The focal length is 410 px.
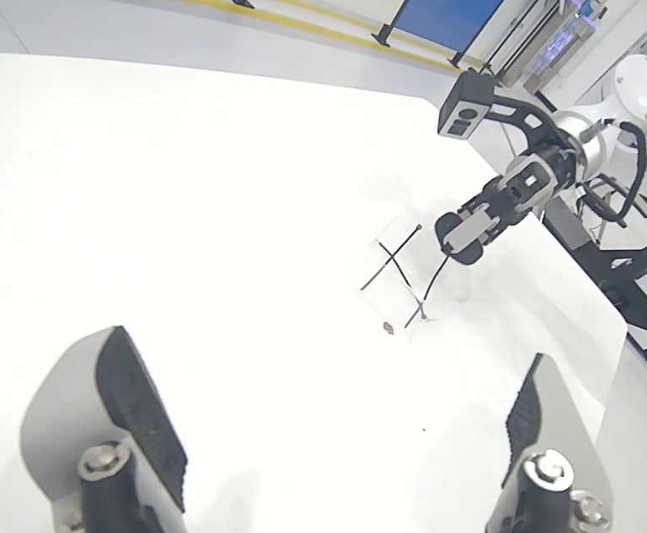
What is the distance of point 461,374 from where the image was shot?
1.238 ft

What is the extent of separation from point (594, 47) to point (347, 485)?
17.079 ft

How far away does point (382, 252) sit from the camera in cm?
44.2

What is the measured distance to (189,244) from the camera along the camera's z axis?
1.035ft

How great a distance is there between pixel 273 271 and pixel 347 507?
19.0 cm

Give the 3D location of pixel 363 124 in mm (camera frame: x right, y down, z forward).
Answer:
(58, -206, 632)

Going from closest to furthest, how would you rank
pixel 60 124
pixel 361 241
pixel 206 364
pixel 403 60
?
pixel 206 364 → pixel 60 124 → pixel 361 241 → pixel 403 60

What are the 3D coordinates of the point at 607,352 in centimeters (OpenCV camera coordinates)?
(42.0, 12.3, 57.2)

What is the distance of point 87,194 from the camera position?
0.979 feet

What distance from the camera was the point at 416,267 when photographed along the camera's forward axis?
459 mm

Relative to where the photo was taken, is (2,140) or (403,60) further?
(403,60)

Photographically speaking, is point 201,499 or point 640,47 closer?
point 201,499

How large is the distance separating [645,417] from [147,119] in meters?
2.58

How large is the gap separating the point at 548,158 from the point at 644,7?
4830 millimetres

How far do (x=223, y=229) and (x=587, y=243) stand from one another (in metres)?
1.26

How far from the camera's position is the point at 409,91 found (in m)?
3.18

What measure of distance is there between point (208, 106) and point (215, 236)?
189mm

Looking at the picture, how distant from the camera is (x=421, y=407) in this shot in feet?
1.06

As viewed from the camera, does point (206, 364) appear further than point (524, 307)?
No

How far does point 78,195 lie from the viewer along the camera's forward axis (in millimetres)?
295

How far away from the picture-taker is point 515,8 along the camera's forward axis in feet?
13.51

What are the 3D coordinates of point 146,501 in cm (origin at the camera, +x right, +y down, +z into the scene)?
(-3.4, 4.4, 6.9)

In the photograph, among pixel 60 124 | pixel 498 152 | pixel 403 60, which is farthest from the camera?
pixel 403 60
